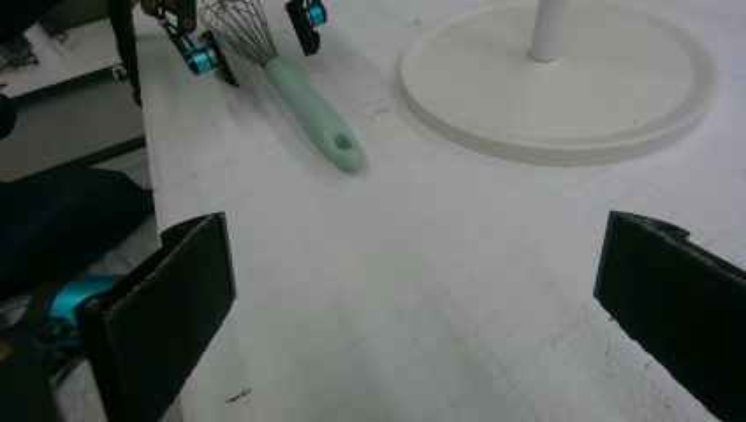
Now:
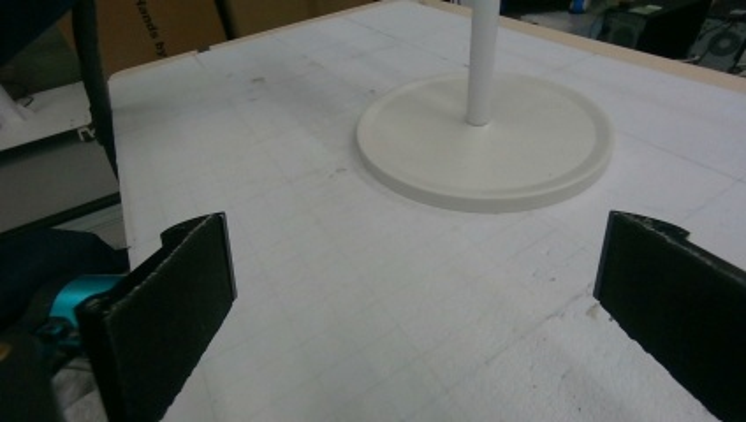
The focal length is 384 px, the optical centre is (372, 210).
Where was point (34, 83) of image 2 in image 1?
[67, 19]
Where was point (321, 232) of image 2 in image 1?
[359, 181]
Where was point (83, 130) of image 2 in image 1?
[117, 69]
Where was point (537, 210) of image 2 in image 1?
[615, 164]
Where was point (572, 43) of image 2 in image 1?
out of view
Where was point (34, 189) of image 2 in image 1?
[74, 127]
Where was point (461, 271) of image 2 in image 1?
[522, 233]
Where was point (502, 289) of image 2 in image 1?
[571, 256]
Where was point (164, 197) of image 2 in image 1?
[190, 137]
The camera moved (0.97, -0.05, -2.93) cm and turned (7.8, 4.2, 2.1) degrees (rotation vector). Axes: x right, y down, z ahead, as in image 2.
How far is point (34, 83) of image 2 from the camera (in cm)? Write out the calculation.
Match in image 1: (67, 19)
Lens distortion: small
With the camera's turn undone = (67, 19) rotated by (-7.8, -4.2, -2.1) degrees = (31, 82)
Parallax in x = 31 - 34 = -3 px, too small to triangulate
Depth by eye ≈ 211.8 cm
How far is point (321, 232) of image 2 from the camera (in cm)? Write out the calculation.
Match in image 1: (359, 181)
Lens distortion: small
With the camera's turn undone = (359, 181) rotated by (-7.8, -4.2, -2.1) degrees = (331, 234)
Parallax in x = 331 - 321 = 10 px
Pixels from centre = 331 - 372 = -41 px
Depth = (focal length · move right - pixels from centre · move ahead) / parallax = (384 · 0.97 - (-41) · (-2.93)) / 10 = (372.48 - 120.13) / 10 = 252.35 / 10 = 25.2 cm
